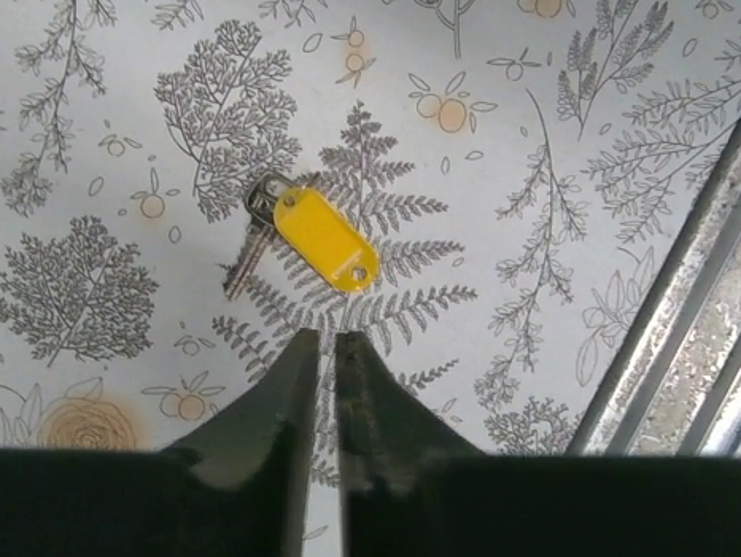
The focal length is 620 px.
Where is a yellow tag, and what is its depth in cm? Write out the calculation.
Position in the image: (322, 234)
Edge pixels: (281, 196), (369, 283)
Apparent size = √((369 - 281)² + (283 - 196)²) = 124 px
Physical size ≈ 4.8 cm
Depth = focal length × physical size / apparent size = 620 × 4.8 / 124 = 24.0 cm
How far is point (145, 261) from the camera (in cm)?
24.0
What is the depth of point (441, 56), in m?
0.240
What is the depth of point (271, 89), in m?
0.237
